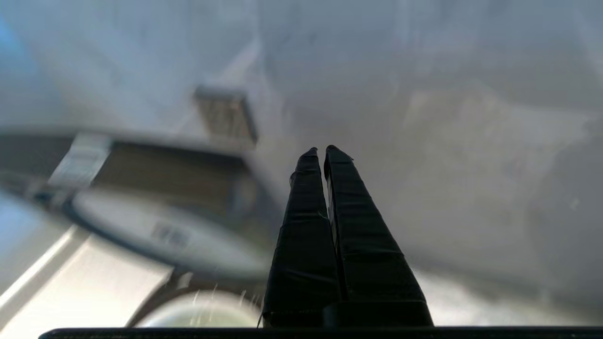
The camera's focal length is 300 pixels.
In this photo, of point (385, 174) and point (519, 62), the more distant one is point (385, 174).
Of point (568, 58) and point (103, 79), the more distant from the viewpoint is point (103, 79).
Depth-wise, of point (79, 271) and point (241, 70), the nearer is point (241, 70).
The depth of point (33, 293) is 59.0 cm.
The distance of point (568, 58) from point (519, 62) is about 3.5 cm.
